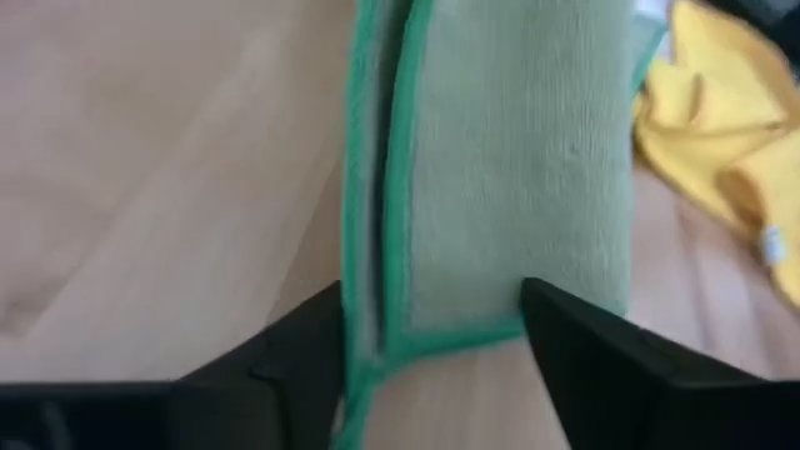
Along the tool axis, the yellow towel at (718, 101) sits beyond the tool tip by 18 cm.
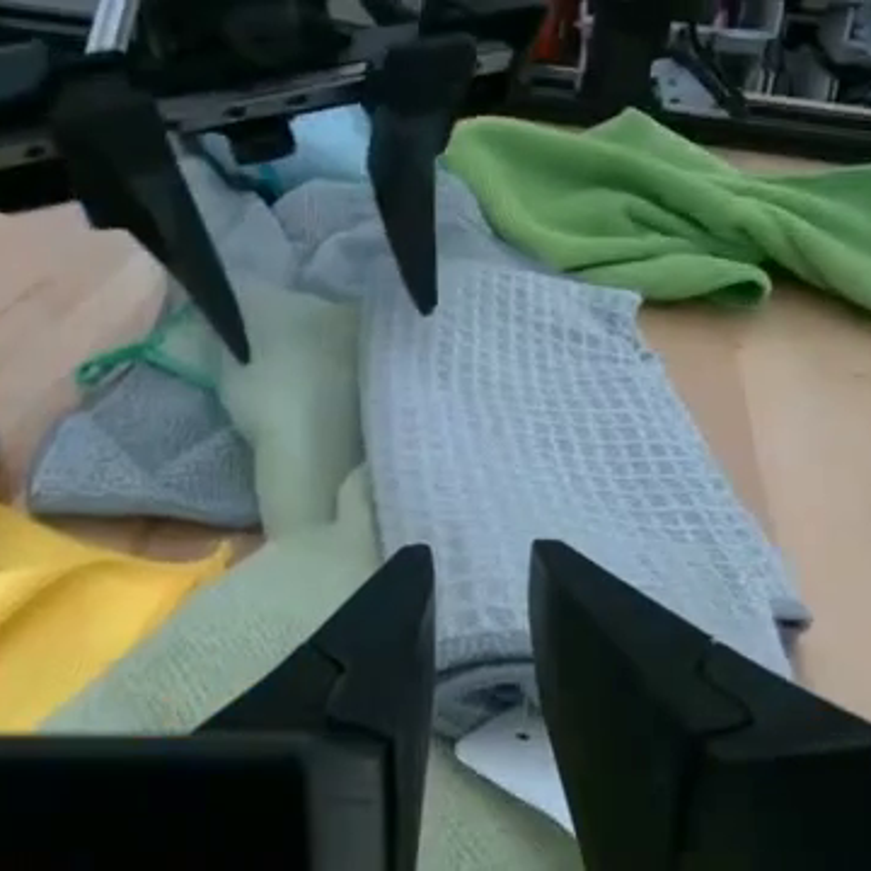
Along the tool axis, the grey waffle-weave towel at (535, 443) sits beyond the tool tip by 12 cm.
